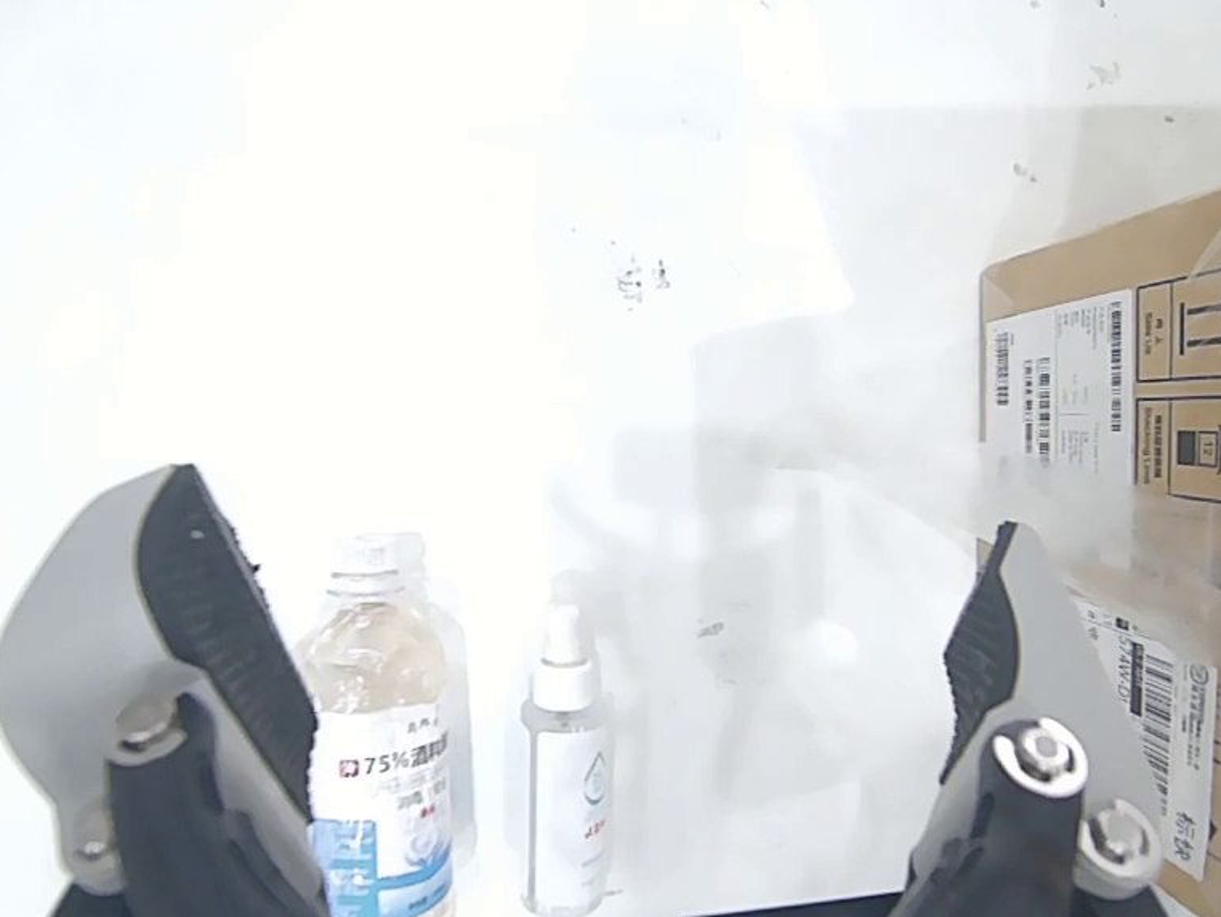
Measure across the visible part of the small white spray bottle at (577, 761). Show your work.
Actual size ≈ 3.7 cm
Endpoints: (529, 761), (611, 761)
Size in pixels = 611 - 529 = 82 px
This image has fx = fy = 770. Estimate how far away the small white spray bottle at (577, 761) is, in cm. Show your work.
Depth = focal length · actual size / size in pixels = 770 · 3.7 / 82 = 34.7 cm
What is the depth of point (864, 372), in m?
0.360
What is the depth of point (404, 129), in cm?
33.3
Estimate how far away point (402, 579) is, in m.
0.354
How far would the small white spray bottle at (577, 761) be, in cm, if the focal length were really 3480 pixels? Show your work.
Depth = focal length · actual size / size in pixels = 3480 · 3.7 / 82 = 157.0 cm
